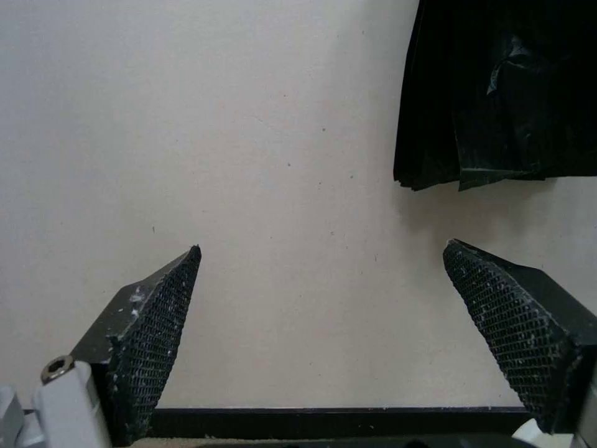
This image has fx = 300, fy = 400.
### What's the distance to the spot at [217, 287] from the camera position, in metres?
Close to 0.566 metres.

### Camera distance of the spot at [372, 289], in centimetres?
54.6 centimetres.

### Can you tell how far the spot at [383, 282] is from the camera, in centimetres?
The spot at [383, 282] sits about 54.2 centimetres away.

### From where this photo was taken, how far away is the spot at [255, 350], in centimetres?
Depth: 58.8 centimetres.

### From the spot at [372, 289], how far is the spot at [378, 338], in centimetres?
That's roughly 7.7 centimetres.

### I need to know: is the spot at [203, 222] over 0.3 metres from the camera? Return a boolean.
True

